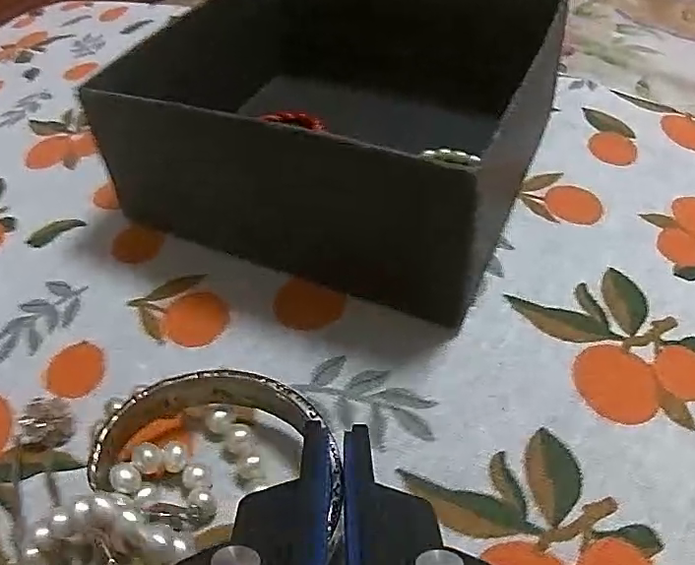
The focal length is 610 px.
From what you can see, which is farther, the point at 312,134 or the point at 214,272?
the point at 214,272

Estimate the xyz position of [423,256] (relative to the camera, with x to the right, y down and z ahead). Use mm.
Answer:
(19, -7, 154)

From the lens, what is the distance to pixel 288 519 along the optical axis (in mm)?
89

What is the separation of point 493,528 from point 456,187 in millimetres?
79

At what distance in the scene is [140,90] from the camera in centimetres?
19.5

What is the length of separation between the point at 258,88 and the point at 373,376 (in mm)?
158

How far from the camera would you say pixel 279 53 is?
265mm

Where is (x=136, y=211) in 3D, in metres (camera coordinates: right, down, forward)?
(-0.074, -0.025, 0.204)

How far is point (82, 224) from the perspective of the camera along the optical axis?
0.701 ft

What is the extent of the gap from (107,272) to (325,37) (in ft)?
0.47

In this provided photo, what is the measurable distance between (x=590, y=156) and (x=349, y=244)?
0.12 m

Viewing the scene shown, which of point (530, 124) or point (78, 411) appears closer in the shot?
point (78, 411)

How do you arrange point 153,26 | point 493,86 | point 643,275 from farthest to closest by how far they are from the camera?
1. point 153,26
2. point 493,86
3. point 643,275

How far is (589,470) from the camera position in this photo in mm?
138

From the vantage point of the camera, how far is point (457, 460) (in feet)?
0.47

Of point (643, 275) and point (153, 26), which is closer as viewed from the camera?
point (643, 275)

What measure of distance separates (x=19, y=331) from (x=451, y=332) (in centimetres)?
13.8

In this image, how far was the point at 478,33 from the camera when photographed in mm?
226

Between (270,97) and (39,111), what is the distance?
0.13m

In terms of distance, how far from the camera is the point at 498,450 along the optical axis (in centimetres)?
14.5

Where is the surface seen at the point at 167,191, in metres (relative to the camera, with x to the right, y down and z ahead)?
(-0.057, -0.029, 0.186)

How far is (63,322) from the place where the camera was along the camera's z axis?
182 mm

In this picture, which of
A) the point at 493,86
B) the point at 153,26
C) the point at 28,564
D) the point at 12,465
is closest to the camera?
the point at 28,564
